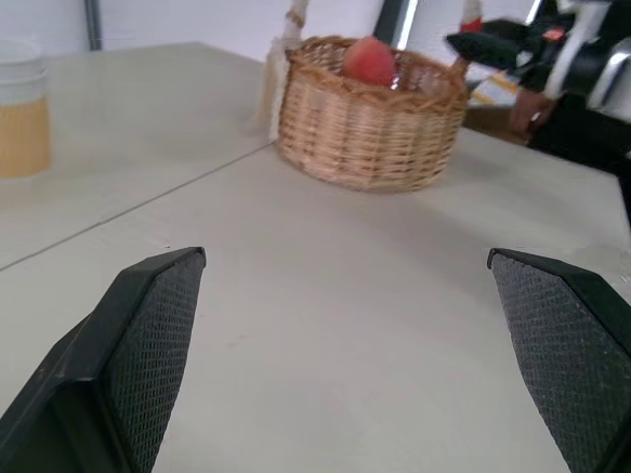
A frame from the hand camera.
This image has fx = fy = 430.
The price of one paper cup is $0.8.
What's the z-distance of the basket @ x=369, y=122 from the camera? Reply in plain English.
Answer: Roughly 15.4 inches from the viewpoint.
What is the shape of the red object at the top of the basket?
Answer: The red object looks rounded, like a ball or a fruit.
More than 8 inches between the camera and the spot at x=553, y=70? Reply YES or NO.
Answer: YES
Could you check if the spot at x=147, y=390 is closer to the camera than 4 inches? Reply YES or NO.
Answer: YES
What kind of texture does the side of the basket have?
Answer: The side of the basket has a woven, wicker-like texture.
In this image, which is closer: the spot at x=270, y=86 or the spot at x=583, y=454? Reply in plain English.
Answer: Closer: the spot at x=583, y=454
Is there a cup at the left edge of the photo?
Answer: Yes, there is.
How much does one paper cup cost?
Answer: One paper cup costs $0.8.
